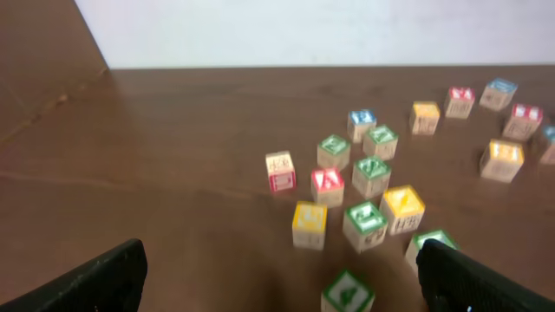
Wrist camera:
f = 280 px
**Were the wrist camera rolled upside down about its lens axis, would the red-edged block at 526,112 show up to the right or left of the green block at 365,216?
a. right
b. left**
b.

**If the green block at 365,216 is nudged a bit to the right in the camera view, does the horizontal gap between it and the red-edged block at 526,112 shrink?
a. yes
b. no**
a.

